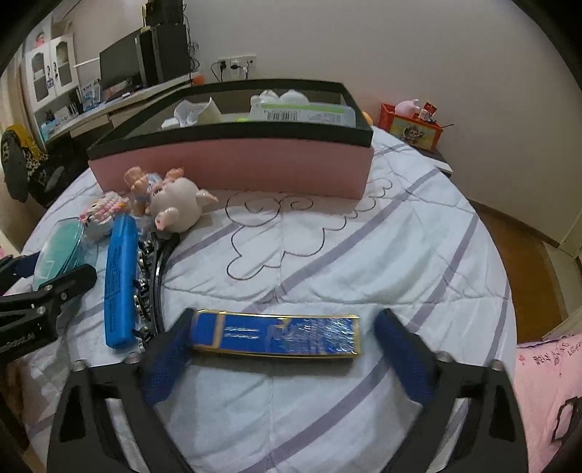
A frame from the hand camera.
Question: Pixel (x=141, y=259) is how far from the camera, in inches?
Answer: 4.8 in

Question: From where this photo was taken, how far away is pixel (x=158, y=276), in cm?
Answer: 11.9 cm

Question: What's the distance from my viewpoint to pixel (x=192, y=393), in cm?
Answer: 8.4 cm

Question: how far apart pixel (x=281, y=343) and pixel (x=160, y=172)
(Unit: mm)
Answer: 174 mm

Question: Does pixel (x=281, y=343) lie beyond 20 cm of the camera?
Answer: No

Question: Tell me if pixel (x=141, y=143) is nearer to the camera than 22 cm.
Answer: Yes

